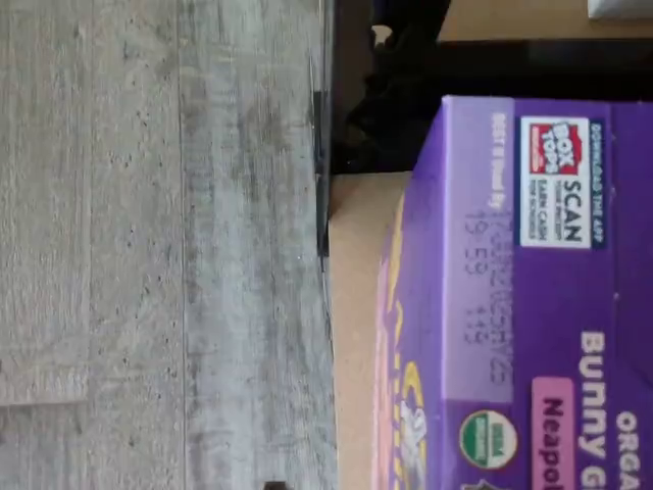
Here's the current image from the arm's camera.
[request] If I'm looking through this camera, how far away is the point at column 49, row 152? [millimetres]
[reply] about 394 millimetres
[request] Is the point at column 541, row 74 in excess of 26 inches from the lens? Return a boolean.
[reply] false
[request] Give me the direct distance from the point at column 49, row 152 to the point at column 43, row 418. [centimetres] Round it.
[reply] about 16 centimetres
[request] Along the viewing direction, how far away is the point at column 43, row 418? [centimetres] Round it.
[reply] about 37 centimetres
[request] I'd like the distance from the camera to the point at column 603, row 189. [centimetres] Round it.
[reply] about 11 centimetres
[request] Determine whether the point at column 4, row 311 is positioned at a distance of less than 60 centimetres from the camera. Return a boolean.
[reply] true
